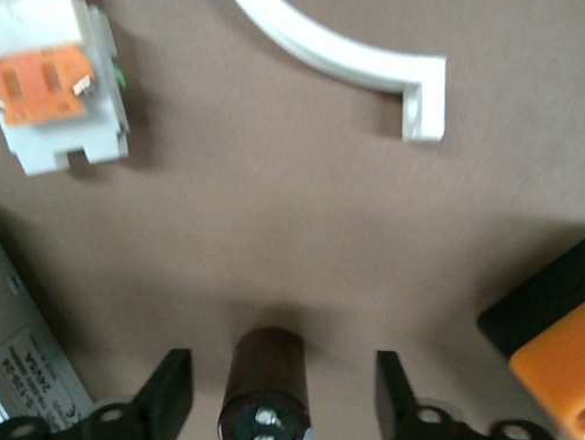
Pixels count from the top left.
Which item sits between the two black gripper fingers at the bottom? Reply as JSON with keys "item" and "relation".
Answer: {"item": "dark brown cylinder", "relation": "between the gripper fingers"}
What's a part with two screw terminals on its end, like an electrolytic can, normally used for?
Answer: It's normally used to store electrical charge and smooth out voltage in a circuit.
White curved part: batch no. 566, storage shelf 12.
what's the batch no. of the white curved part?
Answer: Batch 566
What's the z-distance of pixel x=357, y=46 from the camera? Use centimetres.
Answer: 13.9 cm
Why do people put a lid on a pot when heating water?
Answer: The lid keeps heat and steam in, so the water boils faster.
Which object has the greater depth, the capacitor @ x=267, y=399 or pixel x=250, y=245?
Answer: pixel x=250, y=245
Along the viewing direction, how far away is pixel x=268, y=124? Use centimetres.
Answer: 16.2 cm
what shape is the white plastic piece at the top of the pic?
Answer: Curved arc with a squared end
